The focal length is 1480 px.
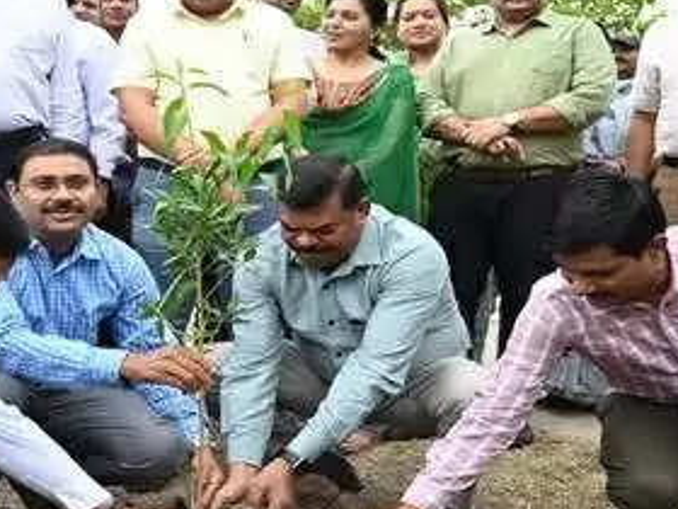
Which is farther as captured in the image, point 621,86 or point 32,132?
point 621,86

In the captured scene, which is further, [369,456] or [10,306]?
[369,456]

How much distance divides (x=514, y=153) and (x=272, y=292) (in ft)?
5.58

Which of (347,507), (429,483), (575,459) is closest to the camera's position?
(429,483)

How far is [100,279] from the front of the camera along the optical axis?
434cm

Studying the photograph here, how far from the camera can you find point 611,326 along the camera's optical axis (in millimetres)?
3856

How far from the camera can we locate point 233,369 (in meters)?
4.28

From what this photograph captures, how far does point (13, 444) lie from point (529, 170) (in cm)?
298

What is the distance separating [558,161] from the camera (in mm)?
5936

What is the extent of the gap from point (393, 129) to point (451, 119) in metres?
0.36

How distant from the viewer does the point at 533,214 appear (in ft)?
19.3

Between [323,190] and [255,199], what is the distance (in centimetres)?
113

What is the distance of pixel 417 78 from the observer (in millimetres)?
6564

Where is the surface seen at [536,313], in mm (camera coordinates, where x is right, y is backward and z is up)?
(492, -3766, -149)

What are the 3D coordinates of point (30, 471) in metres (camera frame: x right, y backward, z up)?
(-0.74, -3.49, -0.52)

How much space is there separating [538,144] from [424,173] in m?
0.62

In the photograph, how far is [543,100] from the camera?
595 centimetres

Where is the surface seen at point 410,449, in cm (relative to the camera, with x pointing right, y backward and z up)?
(26, -551, -72)

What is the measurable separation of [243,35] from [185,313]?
1.04 metres

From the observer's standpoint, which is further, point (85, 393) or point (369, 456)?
point (369, 456)

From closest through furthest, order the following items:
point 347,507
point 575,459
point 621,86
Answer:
point 347,507, point 575,459, point 621,86

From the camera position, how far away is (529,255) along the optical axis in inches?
231

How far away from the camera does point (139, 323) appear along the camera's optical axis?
4.40m
